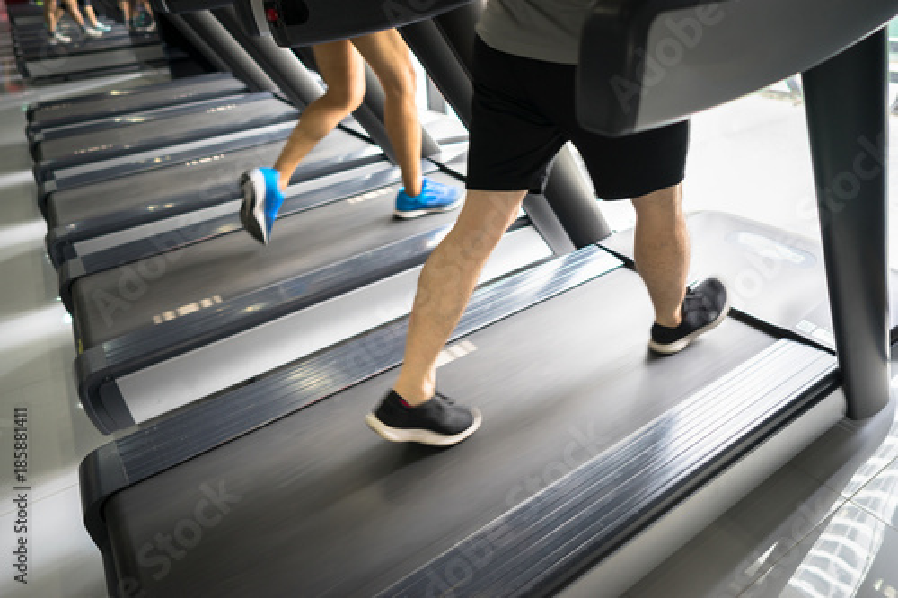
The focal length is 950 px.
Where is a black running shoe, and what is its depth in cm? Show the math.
Pixel: (424, 421)
Edge pixels: (365, 417), (478, 424)
Size in pixels = √((478 − 365)² + (424 − 417)²) = 113 px
Real size ≈ 26.0 cm
Depth = focal length × real size / size in pixels = 950 × 26.0 / 113 = 218.6 cm
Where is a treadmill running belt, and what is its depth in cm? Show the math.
Pixel: (241, 261)
Edge pixels: (76, 315), (457, 182)
Size in pixels = √((457 − 76)² + (315 − 182)²) = 404 px
Real size ≈ 136.7 cm
Depth = focal length × real size / size in pixels = 950 × 136.7 / 404 = 321.4 cm
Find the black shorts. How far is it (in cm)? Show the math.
Pixel: (550, 123)
Edge pixels: (473, 103), (681, 176)
Size in pixels = √((681 − 473)² + (176 − 103)²) = 220 px
Real size ≈ 45.3 cm
Depth = focal length × real size / size in pixels = 950 × 45.3 / 220 = 195.6 cm
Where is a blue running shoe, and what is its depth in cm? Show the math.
Pixel: (261, 202)
Edge pixels: (259, 241), (263, 169)
Size in pixels = √((263 − 259)² + (241 − 169)²) = 72 px
Real size ≈ 23.9 cm
Depth = focal length × real size / size in pixels = 950 × 23.9 / 72 = 315.3 cm
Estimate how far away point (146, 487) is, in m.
2.205
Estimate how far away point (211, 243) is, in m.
3.433
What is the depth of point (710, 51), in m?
1.420
